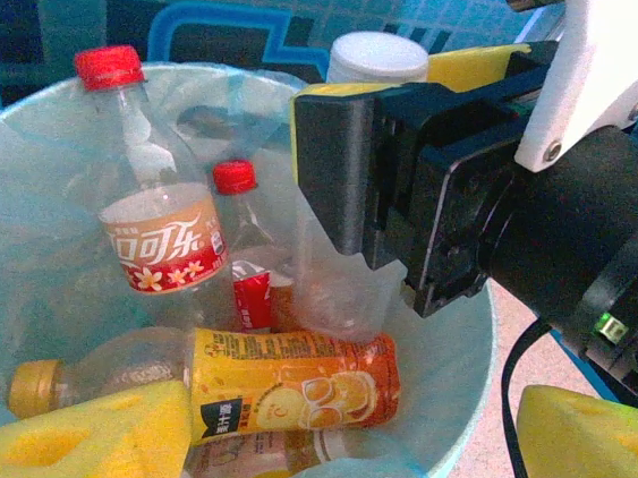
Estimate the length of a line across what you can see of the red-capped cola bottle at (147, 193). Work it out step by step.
Actual span ≈ 6.2 cm
Endpoints: (97, 208), (205, 177)
Span in pixels = √((205 − 97)² + (208 − 177)²) = 112 px
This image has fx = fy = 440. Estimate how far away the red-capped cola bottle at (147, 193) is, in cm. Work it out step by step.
Depth = focal length × actual span ÷ span in pixels = 440 × 6.2 ÷ 112 = 24.4 cm
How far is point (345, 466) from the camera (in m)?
0.19
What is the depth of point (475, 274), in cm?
14.2
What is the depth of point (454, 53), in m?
0.18
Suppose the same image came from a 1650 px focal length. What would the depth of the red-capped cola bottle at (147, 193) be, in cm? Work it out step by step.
Depth = focal length × actual span ÷ span in pixels = 1650 × 6.2 ÷ 112 = 91.3 cm
